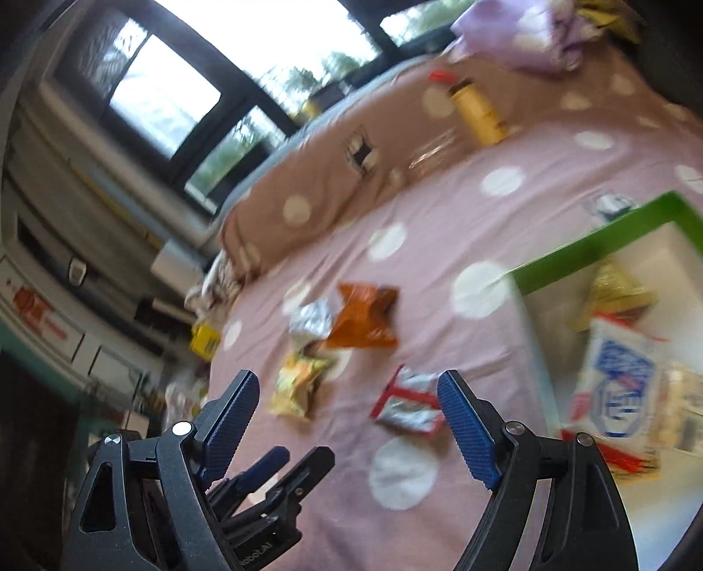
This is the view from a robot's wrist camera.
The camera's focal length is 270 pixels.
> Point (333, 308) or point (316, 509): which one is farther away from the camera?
Point (333, 308).
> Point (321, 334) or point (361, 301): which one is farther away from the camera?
Point (321, 334).
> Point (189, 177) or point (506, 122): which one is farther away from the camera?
Point (189, 177).
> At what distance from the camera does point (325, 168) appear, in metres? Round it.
0.54 m.
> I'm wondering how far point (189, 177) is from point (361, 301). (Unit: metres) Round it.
1.31 m.
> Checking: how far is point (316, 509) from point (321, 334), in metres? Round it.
0.21 m.
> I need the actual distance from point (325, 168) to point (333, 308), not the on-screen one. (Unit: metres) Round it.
0.33 m.
